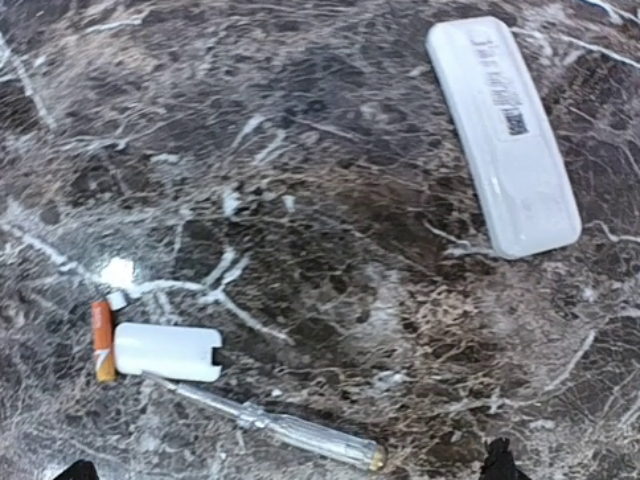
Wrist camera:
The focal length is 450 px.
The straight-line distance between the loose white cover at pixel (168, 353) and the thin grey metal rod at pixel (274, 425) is 6.5 centimeters.
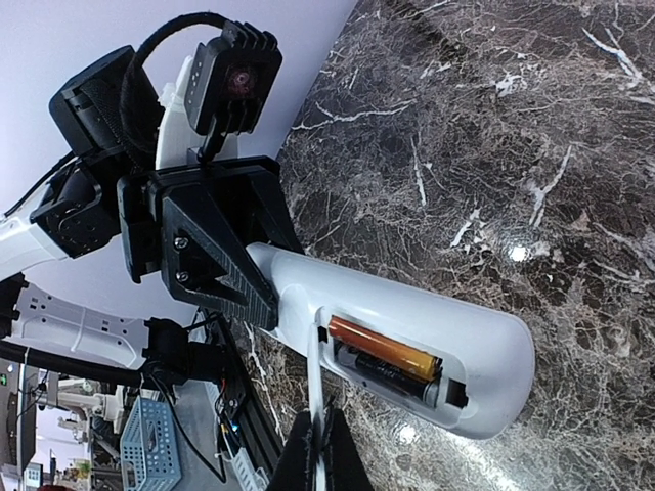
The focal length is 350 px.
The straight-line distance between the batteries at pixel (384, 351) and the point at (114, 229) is 22.8 centimeters.
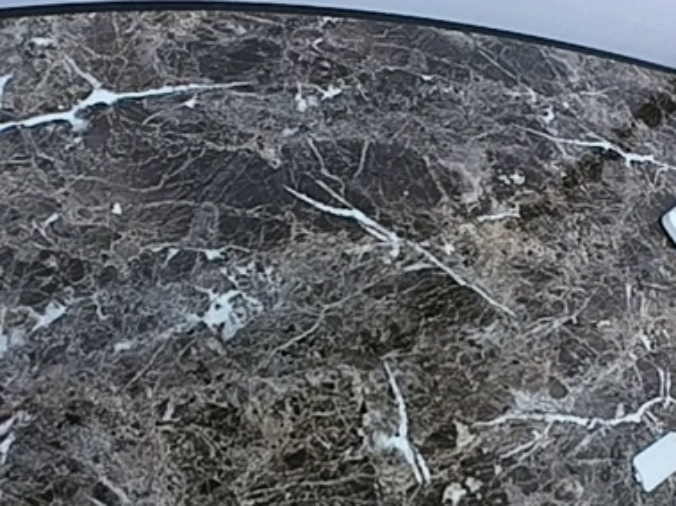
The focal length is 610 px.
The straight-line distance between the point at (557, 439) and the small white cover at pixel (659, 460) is 9.8 centimeters.
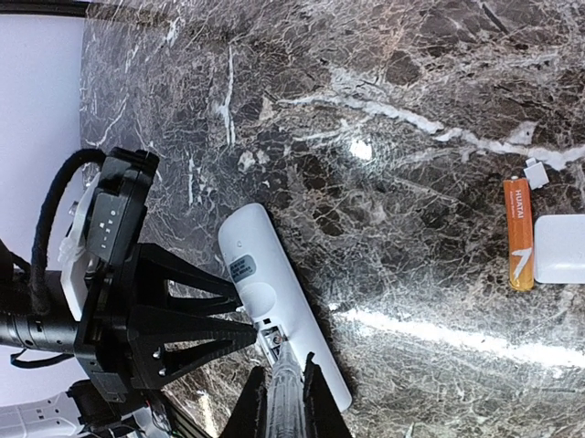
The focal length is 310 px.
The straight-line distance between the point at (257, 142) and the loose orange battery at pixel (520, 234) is 15.1 centimeters.
